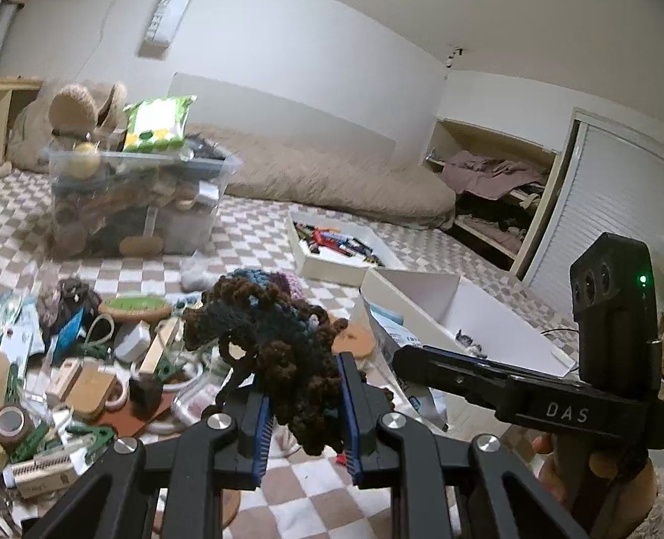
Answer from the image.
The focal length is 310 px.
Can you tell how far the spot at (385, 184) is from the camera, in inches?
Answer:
50.8
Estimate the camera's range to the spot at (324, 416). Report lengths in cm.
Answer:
9.4
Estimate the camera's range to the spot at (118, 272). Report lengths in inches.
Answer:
17.0
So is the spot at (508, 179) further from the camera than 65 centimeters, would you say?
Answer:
Yes
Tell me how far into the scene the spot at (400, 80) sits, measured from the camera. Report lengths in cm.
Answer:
142.1
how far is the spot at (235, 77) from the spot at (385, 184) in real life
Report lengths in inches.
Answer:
31.3
